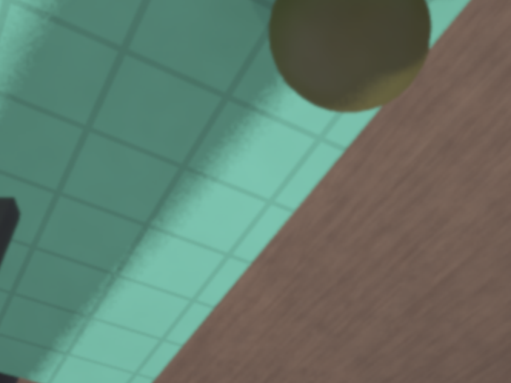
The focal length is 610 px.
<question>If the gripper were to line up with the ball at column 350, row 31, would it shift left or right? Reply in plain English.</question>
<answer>That's right.</answer>
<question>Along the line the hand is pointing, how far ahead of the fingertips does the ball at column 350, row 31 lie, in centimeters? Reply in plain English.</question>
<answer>I'd say 7.1 cm.</answer>
